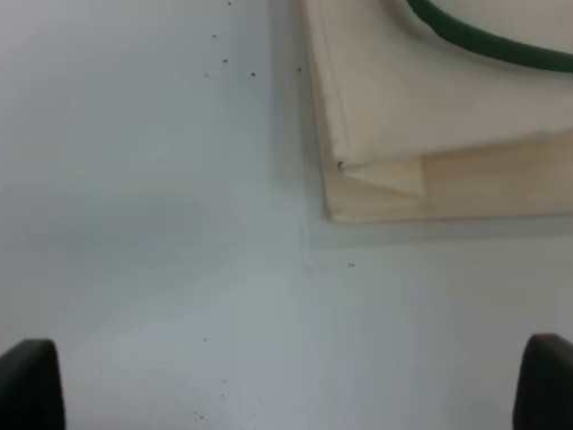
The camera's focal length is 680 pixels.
The real-world distance between the point at (128,145) and the point at (378,386) is approximately twenty-two centimetres.
The picture puts the point at (299,20) at a depth of fifty-one centimetres.
A straight line from the point at (398,244) to the point at (199,110) would be sixteen centimetres long.
The range from the camera to the point at (128,145) is forty-five centimetres.
Measured in 3D, the distance from the point at (72,411) to the point at (299,20) is thirty-two centimetres.
